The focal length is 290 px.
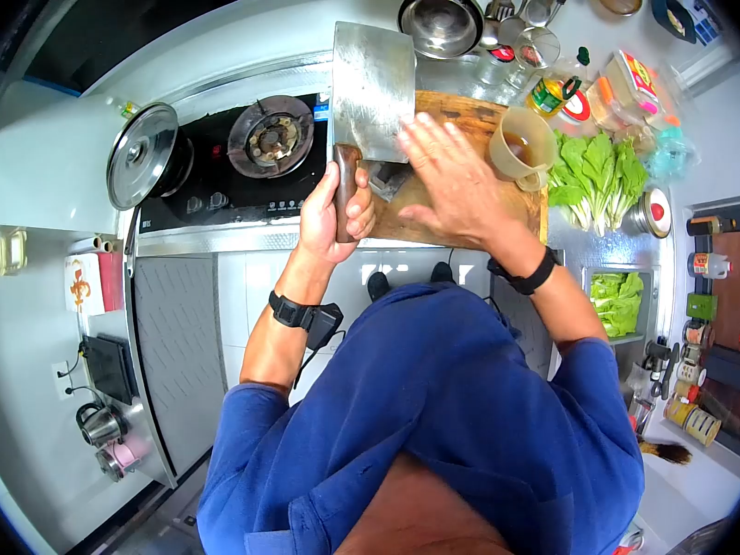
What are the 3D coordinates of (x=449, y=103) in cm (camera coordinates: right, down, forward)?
(20.8, -44.8, 61.6)

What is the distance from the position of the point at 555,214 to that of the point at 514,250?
1.601 feet

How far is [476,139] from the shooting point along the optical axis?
0.607 metres

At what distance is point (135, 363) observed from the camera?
78.2cm

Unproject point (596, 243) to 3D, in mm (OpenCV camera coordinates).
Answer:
(659, -96, 628)

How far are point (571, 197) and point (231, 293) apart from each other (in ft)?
5.714

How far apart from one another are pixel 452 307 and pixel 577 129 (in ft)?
2.493

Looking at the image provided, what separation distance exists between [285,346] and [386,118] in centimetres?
33.0

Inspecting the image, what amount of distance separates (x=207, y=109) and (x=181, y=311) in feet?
3.126

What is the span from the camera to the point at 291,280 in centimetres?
35.9

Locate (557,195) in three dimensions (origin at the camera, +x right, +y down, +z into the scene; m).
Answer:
(0.502, -0.215, 0.616)

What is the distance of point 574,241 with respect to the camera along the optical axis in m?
0.644

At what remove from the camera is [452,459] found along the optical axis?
159 millimetres

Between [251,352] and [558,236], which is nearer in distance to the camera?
[251,352]

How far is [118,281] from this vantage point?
0.761 metres

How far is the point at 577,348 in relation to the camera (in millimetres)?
283

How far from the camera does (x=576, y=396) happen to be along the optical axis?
0.206 metres

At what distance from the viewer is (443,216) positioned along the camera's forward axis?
0.339 meters

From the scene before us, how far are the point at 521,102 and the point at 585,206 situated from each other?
35.7 centimetres
